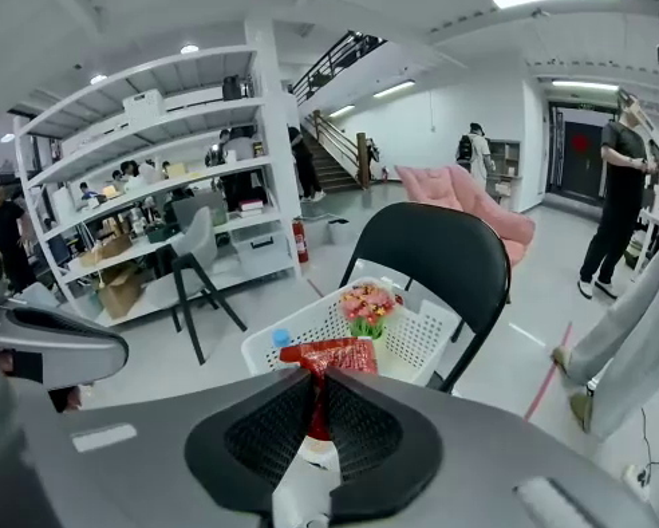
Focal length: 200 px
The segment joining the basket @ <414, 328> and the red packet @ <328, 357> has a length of 396 millimeters.
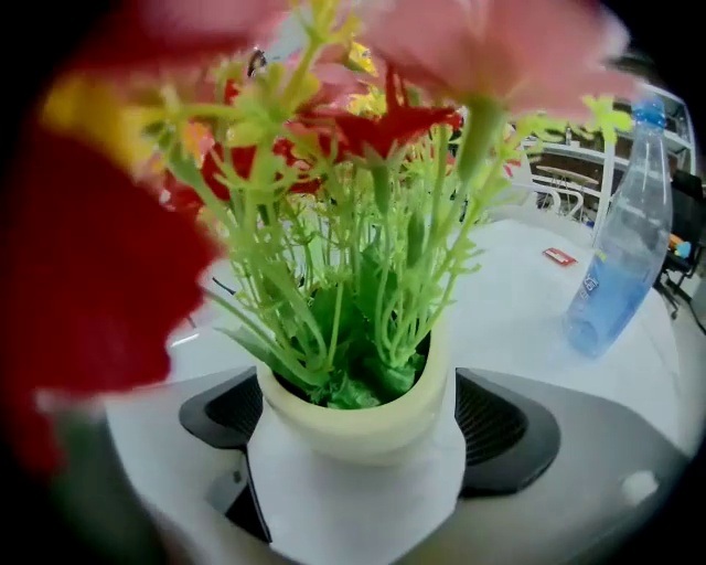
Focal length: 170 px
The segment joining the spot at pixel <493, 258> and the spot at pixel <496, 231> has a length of 156 millimeters.
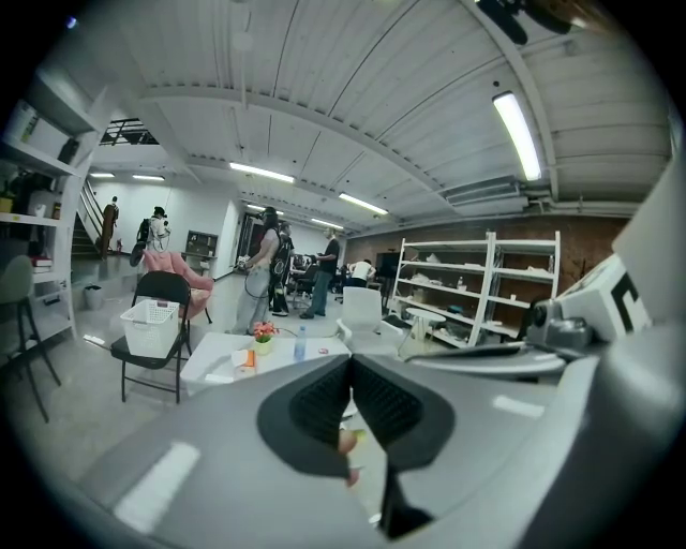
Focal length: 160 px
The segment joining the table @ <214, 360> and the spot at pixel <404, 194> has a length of 3986 millimeters.
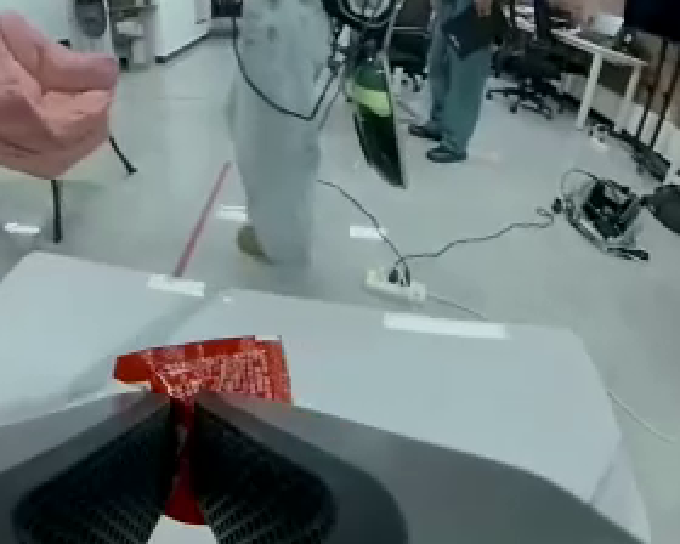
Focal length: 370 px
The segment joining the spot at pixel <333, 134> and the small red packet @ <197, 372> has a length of 2305 millimeters.
